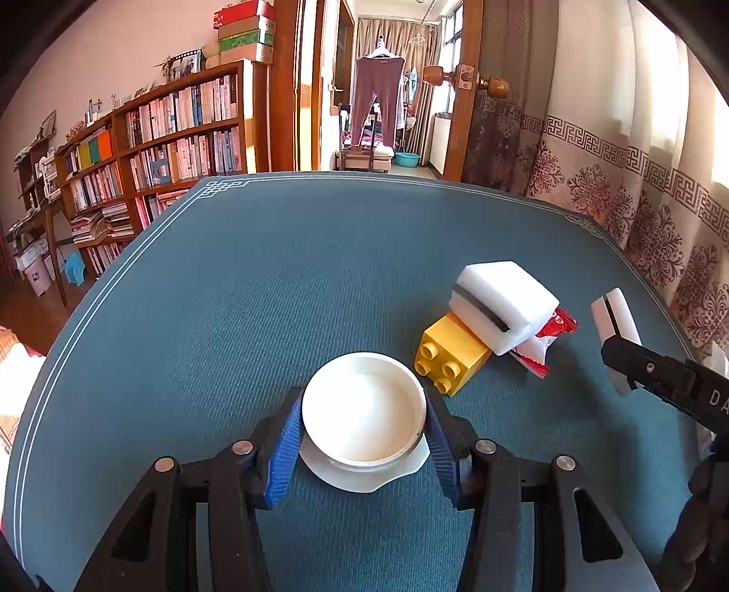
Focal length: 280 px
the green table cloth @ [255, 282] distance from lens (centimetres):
21.6
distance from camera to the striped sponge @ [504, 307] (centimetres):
12.5
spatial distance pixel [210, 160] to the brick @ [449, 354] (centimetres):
135.2
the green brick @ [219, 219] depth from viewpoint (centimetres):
not in this picture
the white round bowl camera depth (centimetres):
11.0
